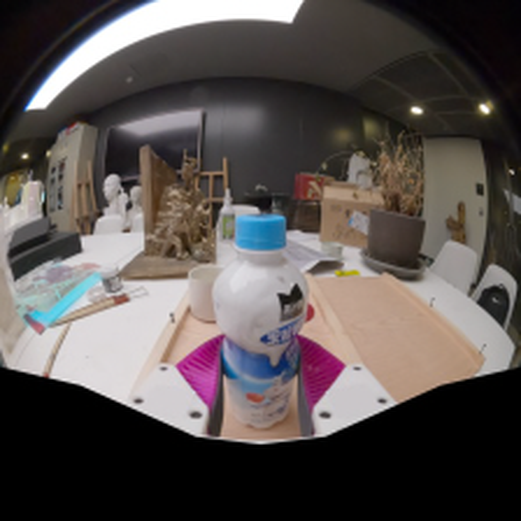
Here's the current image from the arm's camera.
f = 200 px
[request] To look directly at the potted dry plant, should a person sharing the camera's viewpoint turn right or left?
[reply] Right
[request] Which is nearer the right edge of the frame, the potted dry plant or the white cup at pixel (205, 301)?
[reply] The potted dry plant
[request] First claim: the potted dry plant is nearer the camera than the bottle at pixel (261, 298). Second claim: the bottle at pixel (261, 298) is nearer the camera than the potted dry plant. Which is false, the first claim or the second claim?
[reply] The first claim
